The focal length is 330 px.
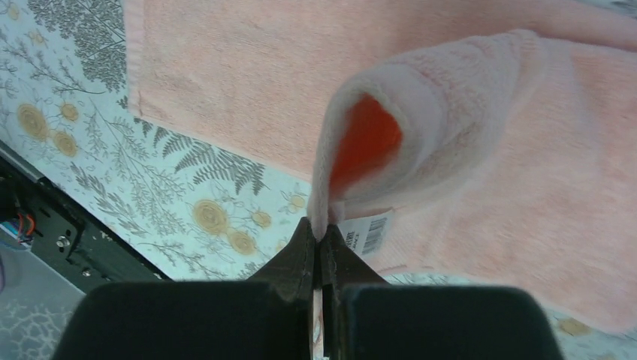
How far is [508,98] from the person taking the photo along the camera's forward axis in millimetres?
199

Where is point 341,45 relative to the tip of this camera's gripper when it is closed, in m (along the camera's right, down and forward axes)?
(0.015, -0.116, 0.081)

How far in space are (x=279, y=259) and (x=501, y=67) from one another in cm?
17.3

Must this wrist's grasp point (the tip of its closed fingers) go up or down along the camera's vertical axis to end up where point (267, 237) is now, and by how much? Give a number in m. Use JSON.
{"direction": "down", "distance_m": 0.035}

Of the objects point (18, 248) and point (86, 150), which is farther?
point (18, 248)

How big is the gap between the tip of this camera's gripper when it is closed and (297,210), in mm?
149

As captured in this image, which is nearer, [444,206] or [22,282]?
[444,206]

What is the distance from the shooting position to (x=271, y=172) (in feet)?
0.946

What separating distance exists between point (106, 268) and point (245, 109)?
294 millimetres

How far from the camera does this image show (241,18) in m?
0.241

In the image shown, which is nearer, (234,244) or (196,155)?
(196,155)

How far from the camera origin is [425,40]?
21.7cm

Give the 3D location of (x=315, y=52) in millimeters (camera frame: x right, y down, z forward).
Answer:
(-5, -96, 237)

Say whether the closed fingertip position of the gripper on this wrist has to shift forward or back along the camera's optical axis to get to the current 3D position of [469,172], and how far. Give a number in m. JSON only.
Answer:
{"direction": "forward", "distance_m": 0.075}

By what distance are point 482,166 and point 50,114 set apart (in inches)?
15.94

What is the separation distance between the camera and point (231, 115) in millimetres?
275

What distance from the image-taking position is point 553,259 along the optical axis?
0.242 meters

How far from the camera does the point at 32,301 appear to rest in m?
0.475

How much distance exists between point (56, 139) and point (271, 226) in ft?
0.817

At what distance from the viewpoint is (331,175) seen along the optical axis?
13.3cm

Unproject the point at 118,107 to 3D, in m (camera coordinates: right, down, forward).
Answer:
(-0.191, -0.072, 0.304)

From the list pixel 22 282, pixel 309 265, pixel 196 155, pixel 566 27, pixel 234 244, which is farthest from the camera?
pixel 22 282

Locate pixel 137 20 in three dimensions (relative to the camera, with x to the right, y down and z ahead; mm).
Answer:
(-149, -133, 261)

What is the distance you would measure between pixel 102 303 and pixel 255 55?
246 millimetres

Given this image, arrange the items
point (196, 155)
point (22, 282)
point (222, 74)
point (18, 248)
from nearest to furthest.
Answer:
1. point (222, 74)
2. point (196, 155)
3. point (18, 248)
4. point (22, 282)

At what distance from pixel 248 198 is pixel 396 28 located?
0.190 meters

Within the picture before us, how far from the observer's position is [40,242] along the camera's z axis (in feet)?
1.325
